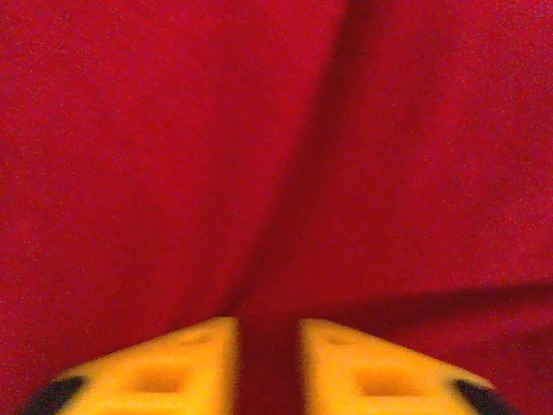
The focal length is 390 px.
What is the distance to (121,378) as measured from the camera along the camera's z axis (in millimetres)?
65

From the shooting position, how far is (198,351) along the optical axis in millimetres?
73

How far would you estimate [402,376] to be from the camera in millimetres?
69

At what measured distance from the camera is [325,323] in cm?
8.7

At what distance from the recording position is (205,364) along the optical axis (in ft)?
0.226

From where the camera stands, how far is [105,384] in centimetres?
6.2

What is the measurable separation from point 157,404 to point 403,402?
0.122 ft

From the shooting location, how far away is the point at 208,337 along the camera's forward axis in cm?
7.9

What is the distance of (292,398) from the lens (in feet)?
0.278

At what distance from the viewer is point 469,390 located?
0.204 ft

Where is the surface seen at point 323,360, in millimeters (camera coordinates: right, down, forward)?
(8, 28, 71)

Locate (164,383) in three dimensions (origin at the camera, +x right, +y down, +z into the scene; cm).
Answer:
(-2.1, 3.3, 7.1)

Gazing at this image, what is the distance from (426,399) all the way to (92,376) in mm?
55

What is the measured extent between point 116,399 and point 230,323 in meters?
0.031

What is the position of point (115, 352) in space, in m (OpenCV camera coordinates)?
(-0.032, 0.029, 0.077)

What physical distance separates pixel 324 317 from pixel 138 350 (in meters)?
0.038

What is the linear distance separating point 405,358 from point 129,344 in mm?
53
